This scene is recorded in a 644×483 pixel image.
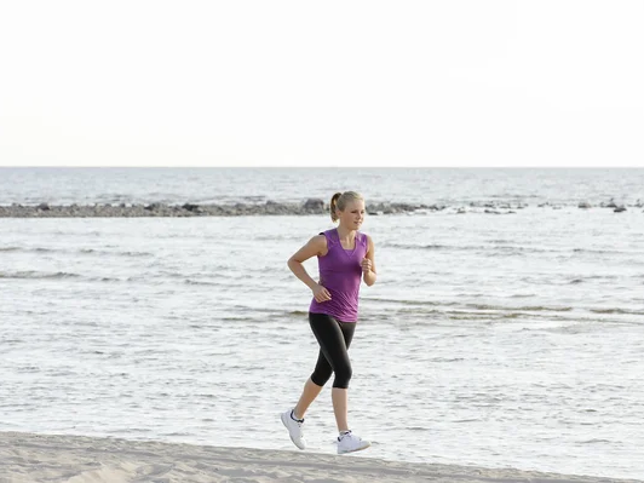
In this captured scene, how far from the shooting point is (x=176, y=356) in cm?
2415

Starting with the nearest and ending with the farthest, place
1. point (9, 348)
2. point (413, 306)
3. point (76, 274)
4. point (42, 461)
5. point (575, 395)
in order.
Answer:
1. point (42, 461)
2. point (575, 395)
3. point (9, 348)
4. point (413, 306)
5. point (76, 274)

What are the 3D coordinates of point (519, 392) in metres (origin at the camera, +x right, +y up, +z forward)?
(1.89, -1.45, 19.88)

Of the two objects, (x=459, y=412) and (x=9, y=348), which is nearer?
(x=459, y=412)

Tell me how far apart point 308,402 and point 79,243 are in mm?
54438

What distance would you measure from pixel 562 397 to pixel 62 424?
495 centimetres

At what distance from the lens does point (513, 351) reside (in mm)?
25446

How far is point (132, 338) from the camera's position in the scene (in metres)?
27.1

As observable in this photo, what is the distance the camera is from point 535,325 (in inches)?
1224

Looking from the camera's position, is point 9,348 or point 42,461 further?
point 9,348

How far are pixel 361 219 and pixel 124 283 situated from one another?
2992cm

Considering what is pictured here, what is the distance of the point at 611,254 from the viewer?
5896 centimetres

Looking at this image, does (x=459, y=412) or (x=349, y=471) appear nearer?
(x=349, y=471)

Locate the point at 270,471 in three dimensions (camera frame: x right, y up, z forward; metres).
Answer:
(-0.32, -1.42, 12.88)

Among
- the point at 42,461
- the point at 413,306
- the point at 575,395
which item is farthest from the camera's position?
the point at 413,306

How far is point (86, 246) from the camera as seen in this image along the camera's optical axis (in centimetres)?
6651

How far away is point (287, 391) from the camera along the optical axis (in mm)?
20086

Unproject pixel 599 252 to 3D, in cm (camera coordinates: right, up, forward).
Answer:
(806, -32, 6031)

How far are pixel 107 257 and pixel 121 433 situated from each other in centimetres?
4169

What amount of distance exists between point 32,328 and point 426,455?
14.5 metres

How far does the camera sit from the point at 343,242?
45.4ft

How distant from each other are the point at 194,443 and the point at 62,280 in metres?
29.8

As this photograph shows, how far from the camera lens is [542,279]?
151ft
